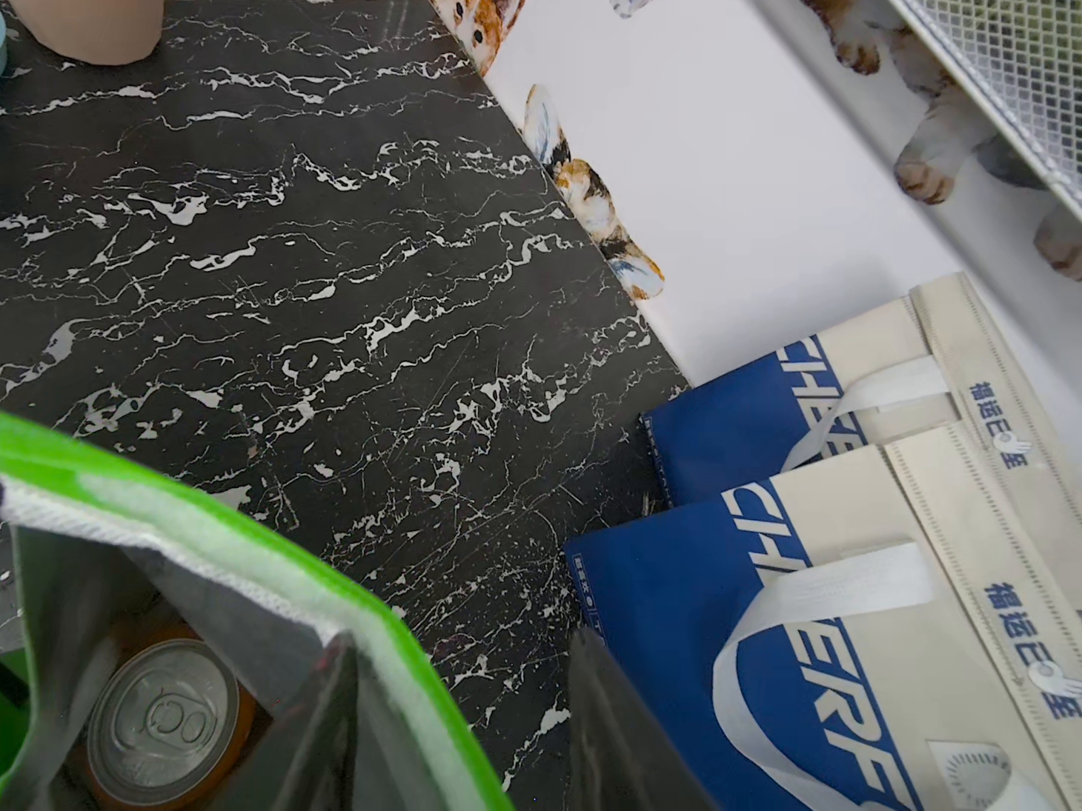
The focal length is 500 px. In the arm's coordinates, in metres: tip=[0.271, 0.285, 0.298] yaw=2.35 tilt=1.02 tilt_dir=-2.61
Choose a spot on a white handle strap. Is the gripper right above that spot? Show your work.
White handle strap: pixel (911, 380)
Where the gripper would land: (305, 663)
Offset right in the image ≈ 0.348 m
Offset up in the image ≈ 0.161 m
Image right, in the arm's axes = (cos(yaw), sin(yaw)) = (cos(2.35), sin(2.35)) = (-0.703, 0.711)
Image up, in the arm's axes = (-sin(yaw), cos(yaw)) = (-0.711, -0.703)
Move = offset right · image right + offset up · image up = 0.348 · (-0.703, 0.711) + 0.161 · (-0.711, -0.703) = (-0.359, 0.134) m
Target = tip + move = (0.271, 0.285) + (-0.359, 0.134) = (-0.088, 0.419) m
Distance to move = √((-0.359)² + 0.134²) = 0.383 m
Lined up (within 0.02 m)? 0.383 ≥ 0.02, so no
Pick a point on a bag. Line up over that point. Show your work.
Bag: pixel (842, 630)
Where the gripper would land: (305, 663)
Offset right in the image ≈ 0.256 m
Offset up in the image ≈ 0.017 m
Image right, in the arm's axes = (cos(yaw), sin(yaw)) = (cos(2.35), sin(2.35)) = (-0.703, 0.711)
Image up, in the arm's axes = (-sin(yaw), cos(yaw)) = (-0.711, -0.703)
Move = offset right · image right + offset up · image up = 0.256 · (-0.703, 0.711) + 0.017 · (-0.711, -0.703) = (-0.192, 0.170) m
Target = tip + move = (0.271, 0.285) + (-0.192, 0.170) = (0.079, 0.455) m
Distance to move = √((-0.192)² + 0.170²) = 0.256 m
Already lined up (within 0.02 m)? 0.256 ≥ 0.02, so no
